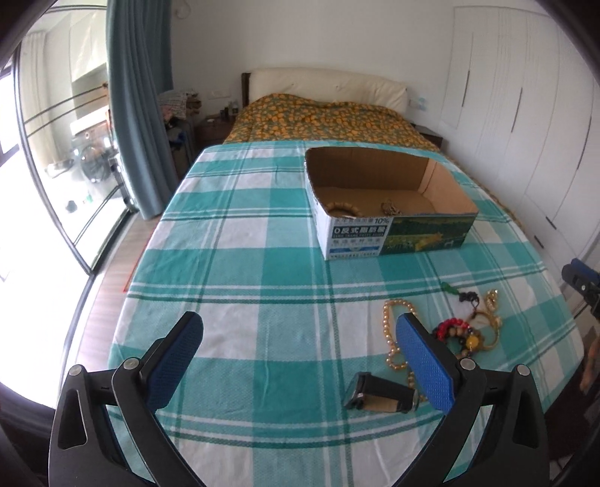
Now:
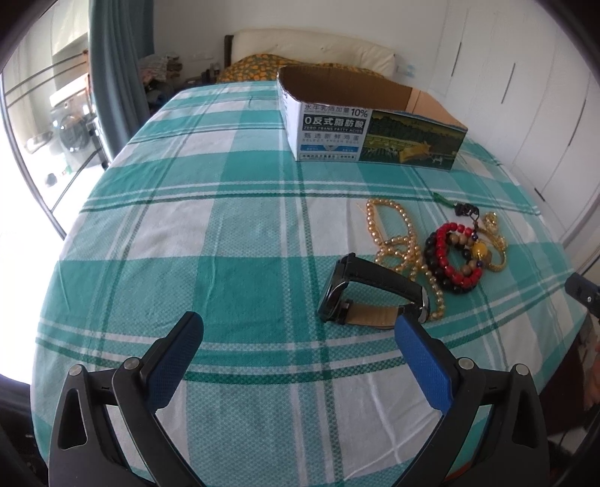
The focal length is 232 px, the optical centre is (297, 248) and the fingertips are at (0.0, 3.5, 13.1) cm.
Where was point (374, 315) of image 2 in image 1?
[381, 404]
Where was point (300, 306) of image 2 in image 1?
[331, 398]
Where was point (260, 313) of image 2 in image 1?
[303, 403]
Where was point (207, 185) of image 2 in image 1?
[250, 288]
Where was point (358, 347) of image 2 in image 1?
[369, 423]
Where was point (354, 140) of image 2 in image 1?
[376, 241]
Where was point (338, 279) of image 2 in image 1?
[359, 393]
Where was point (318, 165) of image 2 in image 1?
[344, 265]
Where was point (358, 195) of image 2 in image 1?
[377, 296]
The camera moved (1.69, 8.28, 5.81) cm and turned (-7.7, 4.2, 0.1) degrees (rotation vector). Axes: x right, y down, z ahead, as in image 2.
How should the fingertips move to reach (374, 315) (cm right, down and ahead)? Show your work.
Same point in image 1: (381, 404)
Lens distortion: too large to triangulate
Depth by eye ≈ 15.2 cm
Right of the camera ≈ 5.4 cm
Down from the camera ≈ 4.8 cm
From the fingertips = (right, down, depth) - fingertips = (5.4, 4.8, 15.2) - (0.0, 3.5, 13.1) = (5.4, 1.3, 2.1) cm
Between the fingers? no
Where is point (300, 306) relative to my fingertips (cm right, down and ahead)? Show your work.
Same point in image 1: (331, 398)
Lens distortion: too large to triangulate
Depth by eye ≈ 16.1 cm
Right of the camera ≈ 0.2 cm
Down from the camera ≈ 4.2 cm
From the fingertips = (right, down, depth) - fingertips = (0.2, 4.2, 16.1) - (0.0, 3.5, 13.1) = (0.2, 0.7, 3.0) cm
Between the fingers? no
